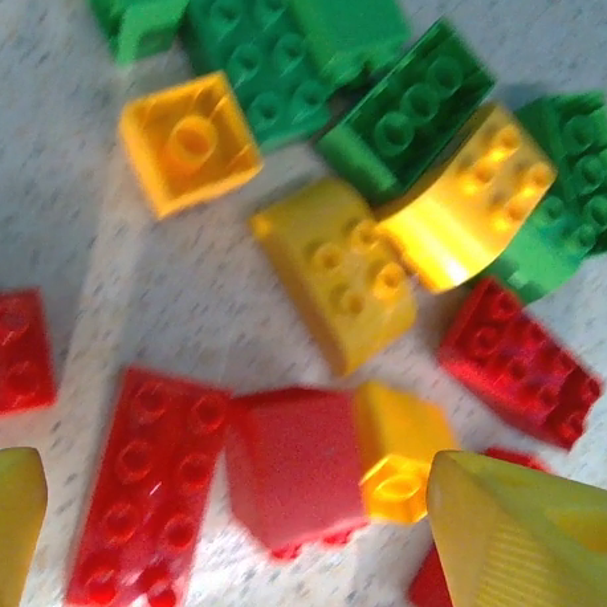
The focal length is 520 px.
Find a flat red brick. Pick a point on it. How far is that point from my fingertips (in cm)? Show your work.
Where the fingertips would meet: pixel (234, 477), depth ≈ 9.3 cm
Flat red brick: pixel (145, 501), depth ≈ 13.5 cm
Ahead = object depth - fingertip depth = 13.5 - 9.3 = 4.2 cm
Right of the fingertips ≈ -2.3 cm
Down from the fingertips ≈ 2.2 cm
Distance = sqrt(ahead^2 + right^2 + down^2) = sqrt(4.2^2 + (-2.3)^2 + 2.2^2) = 5.3 cm
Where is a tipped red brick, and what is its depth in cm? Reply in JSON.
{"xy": [297, 468], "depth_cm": 13.8}
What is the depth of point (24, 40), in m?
0.160
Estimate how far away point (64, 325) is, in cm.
15.5
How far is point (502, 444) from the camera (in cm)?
19.8
